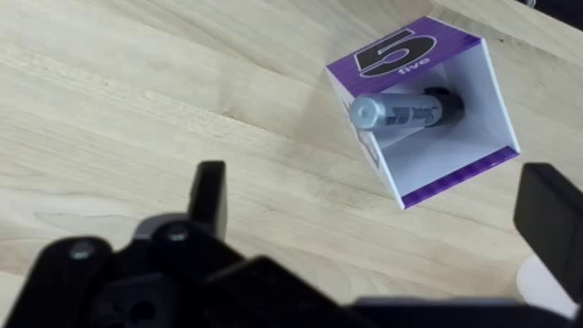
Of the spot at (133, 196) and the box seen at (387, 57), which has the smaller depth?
The box seen at (387, 57).
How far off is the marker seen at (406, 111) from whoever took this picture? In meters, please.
0.306 meters.
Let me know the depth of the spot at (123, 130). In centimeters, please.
37.1 centimeters.
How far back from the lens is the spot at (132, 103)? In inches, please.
14.4 inches.
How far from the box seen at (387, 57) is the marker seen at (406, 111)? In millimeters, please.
49 millimeters.
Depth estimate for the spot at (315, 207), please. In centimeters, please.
42.0 centimeters.
